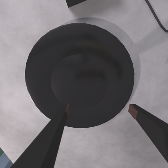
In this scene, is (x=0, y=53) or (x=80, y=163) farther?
(x=80, y=163)

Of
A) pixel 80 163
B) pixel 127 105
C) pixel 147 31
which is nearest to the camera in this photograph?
pixel 147 31

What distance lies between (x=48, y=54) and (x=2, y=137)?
1.081 feet

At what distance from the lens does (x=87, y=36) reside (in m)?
0.154

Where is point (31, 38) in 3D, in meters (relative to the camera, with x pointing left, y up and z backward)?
(0.113, 0.098, -0.169)

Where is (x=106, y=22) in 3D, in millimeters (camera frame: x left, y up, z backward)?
(-45, 124, -158)

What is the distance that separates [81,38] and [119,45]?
0.254ft

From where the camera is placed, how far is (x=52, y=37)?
0.503 ft

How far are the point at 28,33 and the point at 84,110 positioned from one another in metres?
0.223

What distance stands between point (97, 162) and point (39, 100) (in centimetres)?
32.3

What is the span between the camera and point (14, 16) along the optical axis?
157mm

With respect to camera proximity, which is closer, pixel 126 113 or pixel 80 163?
pixel 126 113

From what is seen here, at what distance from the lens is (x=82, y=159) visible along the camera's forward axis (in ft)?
0.964

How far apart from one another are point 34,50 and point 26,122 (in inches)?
8.68

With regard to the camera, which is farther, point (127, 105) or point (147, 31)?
point (127, 105)

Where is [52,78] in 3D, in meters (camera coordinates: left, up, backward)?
(0.078, 0.013, -0.192)

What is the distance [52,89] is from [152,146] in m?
0.382

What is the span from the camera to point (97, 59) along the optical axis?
0.176 metres

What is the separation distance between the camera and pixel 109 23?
159mm

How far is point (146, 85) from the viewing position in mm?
199

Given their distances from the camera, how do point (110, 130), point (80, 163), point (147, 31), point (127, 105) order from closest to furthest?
1. point (147, 31)
2. point (127, 105)
3. point (110, 130)
4. point (80, 163)

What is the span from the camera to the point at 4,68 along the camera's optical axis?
0.623ft

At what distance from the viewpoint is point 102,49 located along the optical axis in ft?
0.537
